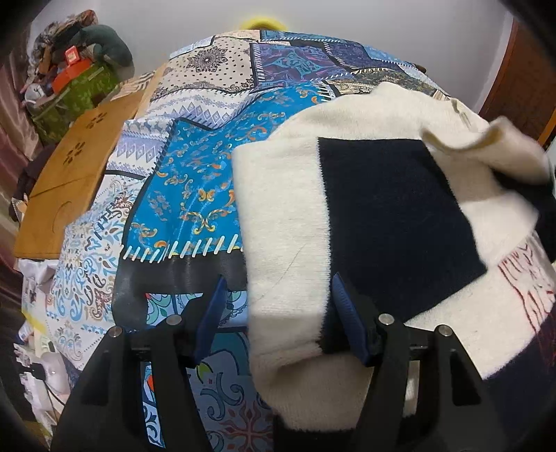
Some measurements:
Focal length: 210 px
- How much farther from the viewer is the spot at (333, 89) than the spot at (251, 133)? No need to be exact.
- The gap is 3 cm.
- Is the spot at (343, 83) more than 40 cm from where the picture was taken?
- No
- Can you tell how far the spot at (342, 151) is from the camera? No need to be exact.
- It's about 15 cm away.
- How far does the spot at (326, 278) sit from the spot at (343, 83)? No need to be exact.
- 27 cm
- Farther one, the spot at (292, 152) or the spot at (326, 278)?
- The spot at (292, 152) is further away.
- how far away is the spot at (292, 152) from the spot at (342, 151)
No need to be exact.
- Looks like 4 cm.
